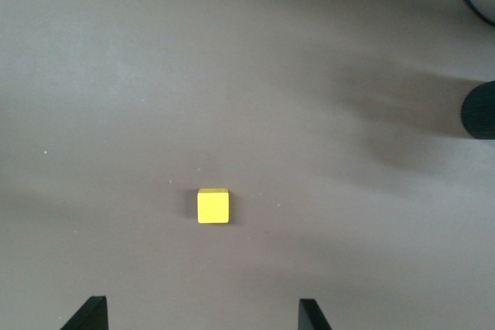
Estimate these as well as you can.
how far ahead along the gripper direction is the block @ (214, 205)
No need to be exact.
36 centimetres
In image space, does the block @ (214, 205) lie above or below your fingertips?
Above
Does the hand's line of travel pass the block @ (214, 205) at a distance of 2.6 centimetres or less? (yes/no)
Yes
